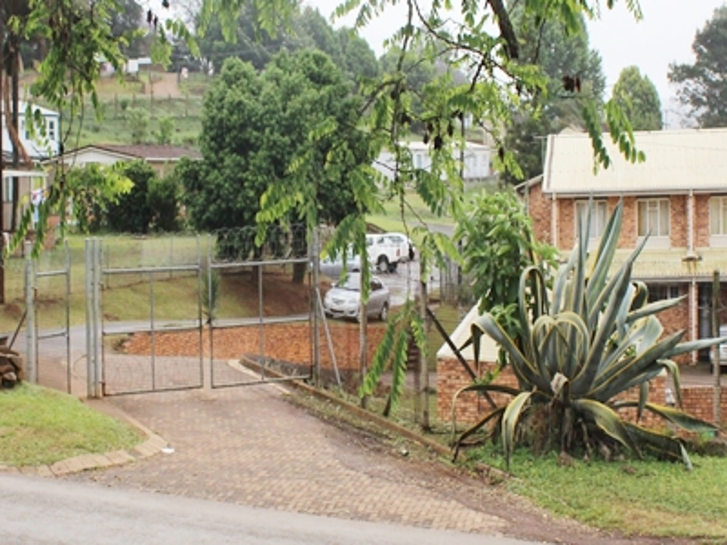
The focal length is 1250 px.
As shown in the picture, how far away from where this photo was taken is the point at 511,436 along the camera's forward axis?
13467mm

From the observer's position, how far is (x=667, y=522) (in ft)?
38.2

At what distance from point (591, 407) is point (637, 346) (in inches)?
44.0

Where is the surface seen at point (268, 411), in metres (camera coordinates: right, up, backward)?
(-1.34, -1.95, -17.52)

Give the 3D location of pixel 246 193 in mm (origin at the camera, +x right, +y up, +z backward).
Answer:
(-3386, 2283, -36115)

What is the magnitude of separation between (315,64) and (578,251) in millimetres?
24973

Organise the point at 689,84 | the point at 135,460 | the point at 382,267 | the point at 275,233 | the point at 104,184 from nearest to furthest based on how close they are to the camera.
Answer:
1. the point at 104,184
2. the point at 135,460
3. the point at 275,233
4. the point at 382,267
5. the point at 689,84

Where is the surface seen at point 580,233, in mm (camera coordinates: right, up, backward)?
(2572, 463, -14863)

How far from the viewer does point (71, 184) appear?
6851mm

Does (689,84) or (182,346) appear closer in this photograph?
(182,346)

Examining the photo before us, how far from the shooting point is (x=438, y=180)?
5.75m

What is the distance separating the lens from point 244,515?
39.9ft

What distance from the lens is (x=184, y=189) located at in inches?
1531

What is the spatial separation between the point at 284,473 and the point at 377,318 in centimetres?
1711

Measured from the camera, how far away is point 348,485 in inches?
528

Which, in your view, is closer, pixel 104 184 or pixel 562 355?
pixel 104 184

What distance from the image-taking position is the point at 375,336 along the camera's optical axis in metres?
26.3

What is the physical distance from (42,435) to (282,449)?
2.86 m

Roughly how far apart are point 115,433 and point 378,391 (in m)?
6.40

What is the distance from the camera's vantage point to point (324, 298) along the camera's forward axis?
102 ft

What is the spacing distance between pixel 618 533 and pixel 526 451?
9.60 feet

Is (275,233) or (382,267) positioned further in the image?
(382,267)

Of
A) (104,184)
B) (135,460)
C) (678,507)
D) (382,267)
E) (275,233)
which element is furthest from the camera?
(382,267)
